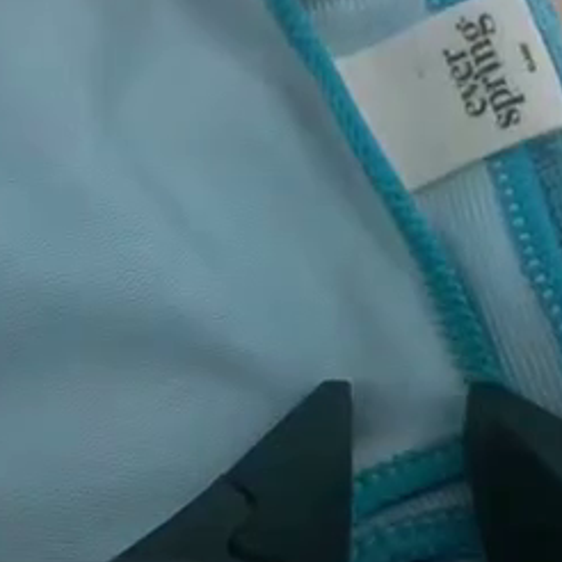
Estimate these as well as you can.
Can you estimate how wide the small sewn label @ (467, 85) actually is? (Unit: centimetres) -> Best guess: 3.3 cm.
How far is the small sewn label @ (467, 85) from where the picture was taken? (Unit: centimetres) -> It's roughly 12.4 cm from the lens.
